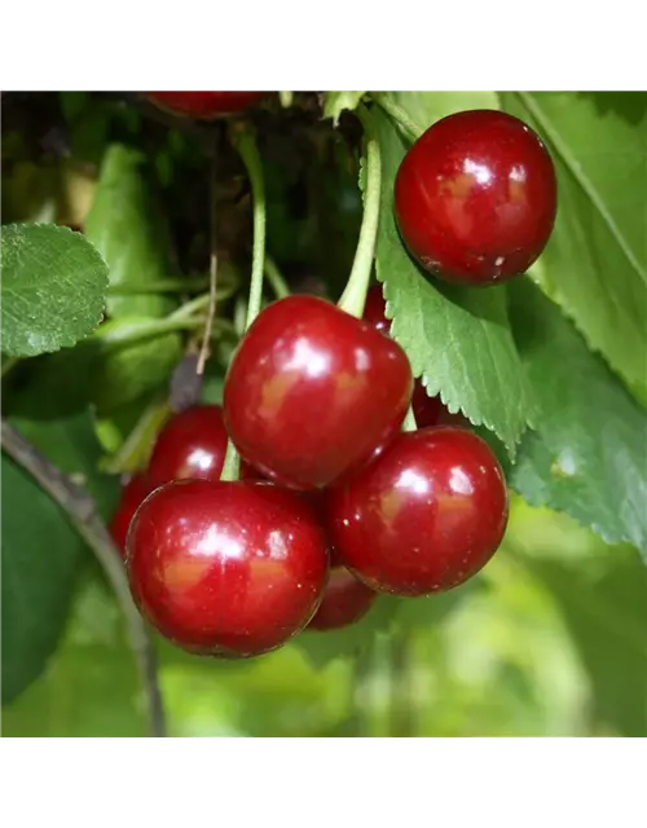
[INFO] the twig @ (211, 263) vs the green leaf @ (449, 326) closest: The green leaf
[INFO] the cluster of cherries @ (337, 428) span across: 2.4 inches
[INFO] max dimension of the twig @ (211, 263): 1.2 inches
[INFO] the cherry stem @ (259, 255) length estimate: 1.7 inches
